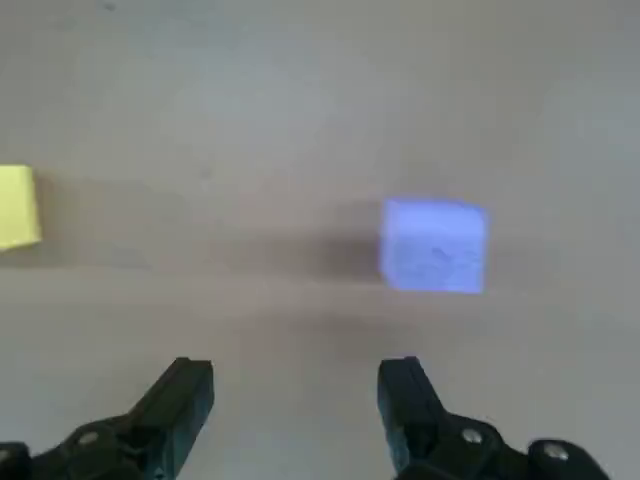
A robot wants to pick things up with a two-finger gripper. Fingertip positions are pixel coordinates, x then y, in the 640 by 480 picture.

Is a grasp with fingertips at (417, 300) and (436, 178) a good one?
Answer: Yes

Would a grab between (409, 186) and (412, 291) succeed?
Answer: Yes

